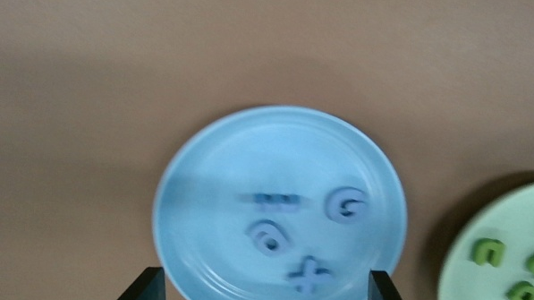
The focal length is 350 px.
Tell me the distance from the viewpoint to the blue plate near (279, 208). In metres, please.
0.288
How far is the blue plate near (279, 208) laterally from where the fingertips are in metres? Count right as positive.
+0.002
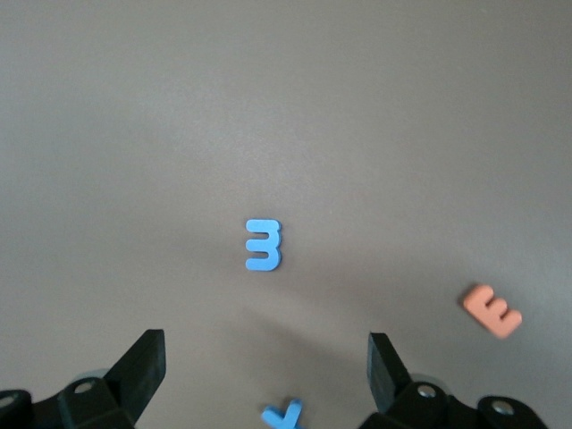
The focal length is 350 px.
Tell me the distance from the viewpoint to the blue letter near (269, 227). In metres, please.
0.247
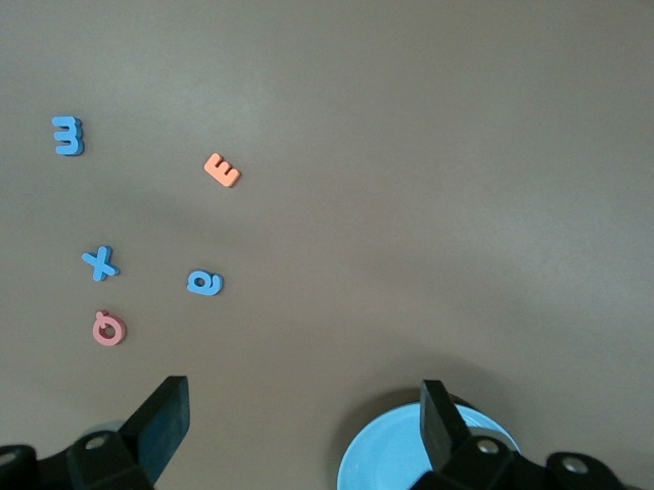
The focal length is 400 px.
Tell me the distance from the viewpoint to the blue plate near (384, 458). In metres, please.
0.429
